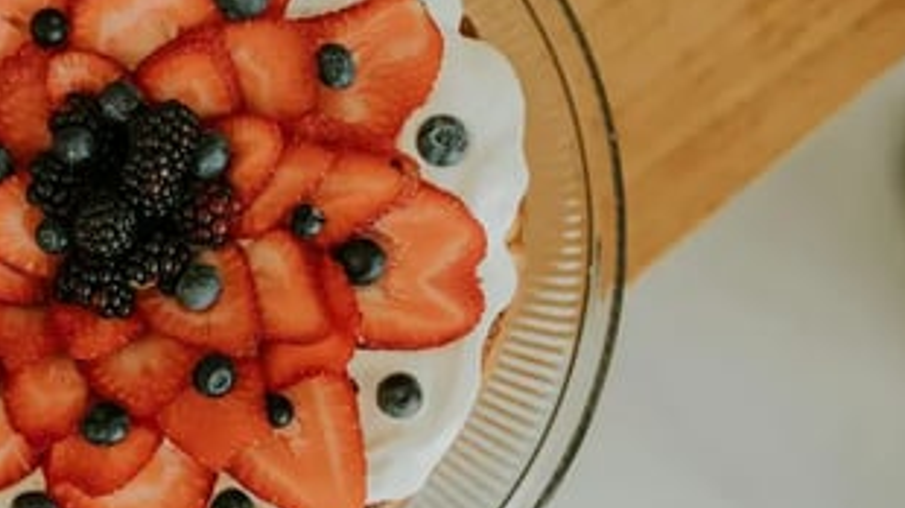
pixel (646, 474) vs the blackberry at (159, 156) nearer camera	blackberry at (159, 156)
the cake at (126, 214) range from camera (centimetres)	63.8
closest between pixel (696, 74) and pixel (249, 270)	pixel (249, 270)
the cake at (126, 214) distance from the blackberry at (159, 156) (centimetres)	1.8
